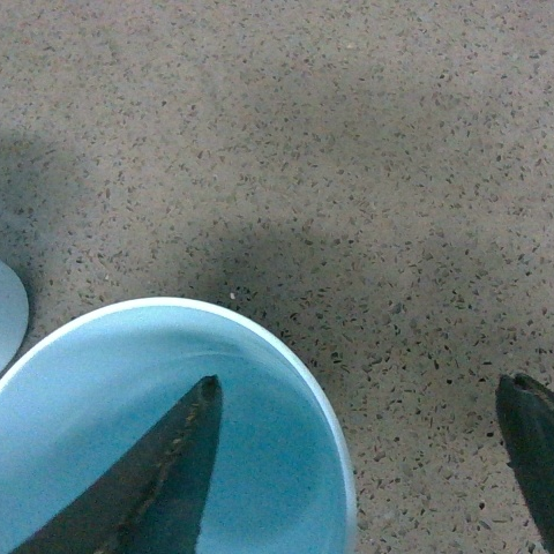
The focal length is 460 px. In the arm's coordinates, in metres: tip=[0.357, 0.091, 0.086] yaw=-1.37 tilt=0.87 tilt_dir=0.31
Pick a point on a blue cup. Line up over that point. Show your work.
Blue cup: pixel (77, 404)
Going straight down, the gripper lands at: (351, 409)
Offset right in the picture ~ -0.069 m
Offset up in the picture ~ -0.003 m
Picture right, in the arm's axes = (cos(yaw), sin(yaw)) = (cos(-1.37), sin(-1.37)) = (0.199, -0.980)
Picture up, in the arm's axes = (-sin(yaw), cos(yaw)) = (0.980, 0.199)
Move = offset right * picture right + offset up * picture up = -0.069 * (0.199, -0.980) + (-0.003) * (0.980, 0.199) = (-0.017, 0.067) m
Target = tip + move = (0.357, 0.091) + (-0.017, 0.067) = (0.340, 0.158) m
Length of the move = sqrt((-0.017)**2 + 0.067**2) = 0.069 m
Lined up already (within 0.02 m)? 0.069 >= 0.02, so no
